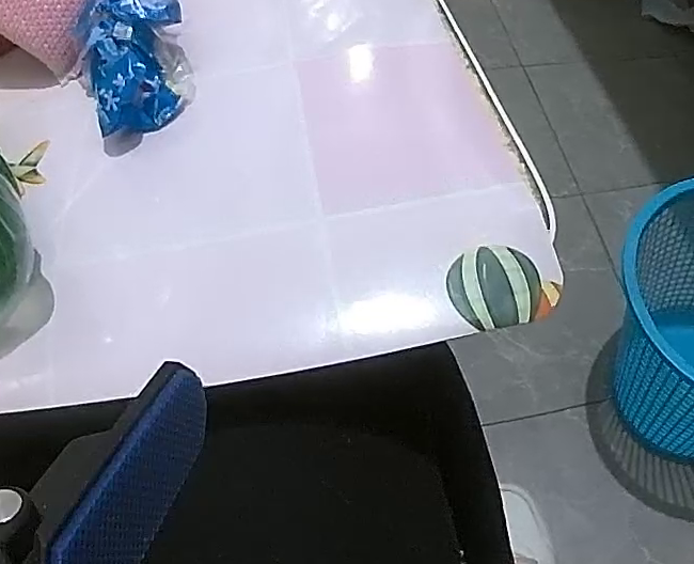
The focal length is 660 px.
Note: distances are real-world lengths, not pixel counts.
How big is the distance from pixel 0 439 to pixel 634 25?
119.2 cm

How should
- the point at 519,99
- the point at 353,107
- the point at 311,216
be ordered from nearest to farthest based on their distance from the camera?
the point at 311,216 < the point at 353,107 < the point at 519,99

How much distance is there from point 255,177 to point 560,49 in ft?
3.122

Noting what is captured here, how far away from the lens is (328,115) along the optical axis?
0.256m

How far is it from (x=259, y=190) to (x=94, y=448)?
0.507 feet

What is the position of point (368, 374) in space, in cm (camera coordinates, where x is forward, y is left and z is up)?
(20.3, -0.6, -2.9)

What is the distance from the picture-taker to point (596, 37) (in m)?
1.040

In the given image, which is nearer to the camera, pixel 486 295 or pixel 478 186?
pixel 486 295

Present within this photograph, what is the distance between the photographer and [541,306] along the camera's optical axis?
200mm

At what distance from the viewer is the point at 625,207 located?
32.14 inches

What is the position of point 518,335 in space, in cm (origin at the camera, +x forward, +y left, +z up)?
(73.0, -19.3, -6.4)

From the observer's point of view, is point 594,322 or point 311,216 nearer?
point 311,216

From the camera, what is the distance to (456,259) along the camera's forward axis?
20.9 cm

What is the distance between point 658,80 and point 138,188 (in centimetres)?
97.3

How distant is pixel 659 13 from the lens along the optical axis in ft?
3.378

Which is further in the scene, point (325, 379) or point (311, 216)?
point (311, 216)

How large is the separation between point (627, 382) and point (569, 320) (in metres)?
0.147

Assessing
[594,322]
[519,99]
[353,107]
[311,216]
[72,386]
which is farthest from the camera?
[519,99]

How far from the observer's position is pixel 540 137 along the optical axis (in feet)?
2.978

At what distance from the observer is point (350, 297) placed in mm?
204

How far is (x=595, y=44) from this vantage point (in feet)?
3.369

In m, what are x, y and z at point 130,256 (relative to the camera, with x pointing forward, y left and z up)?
(0.222, 0.076, 0.007)

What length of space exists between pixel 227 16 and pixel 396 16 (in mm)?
87
